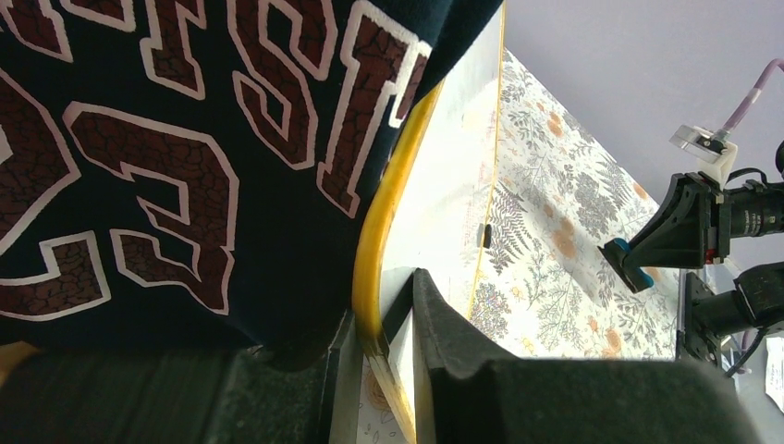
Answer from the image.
Which side would I find the dark jersey on relative to my fingers, left or right? Format: JSON
=> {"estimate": "left"}
What's the remaining forward stroke to the dark jersey? Use inches. Format: JSON
=> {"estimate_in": 0.7}
